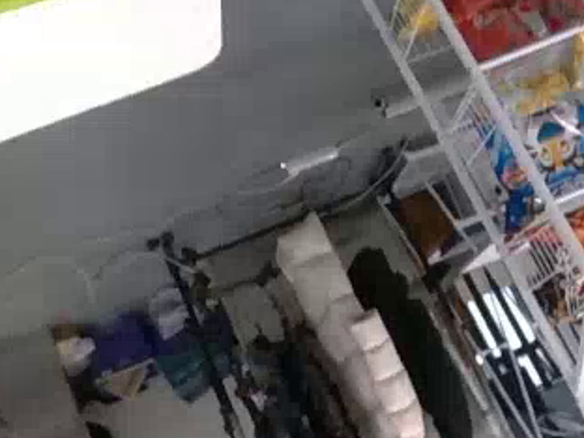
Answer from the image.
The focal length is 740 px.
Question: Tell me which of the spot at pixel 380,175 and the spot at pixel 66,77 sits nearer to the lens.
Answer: the spot at pixel 66,77

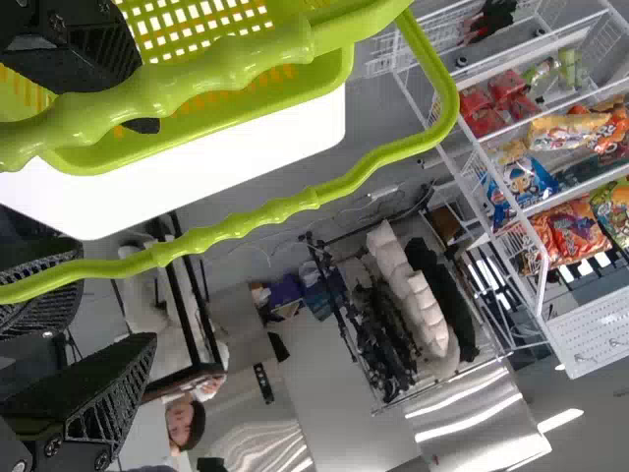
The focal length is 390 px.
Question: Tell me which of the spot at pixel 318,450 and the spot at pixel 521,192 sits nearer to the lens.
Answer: the spot at pixel 521,192

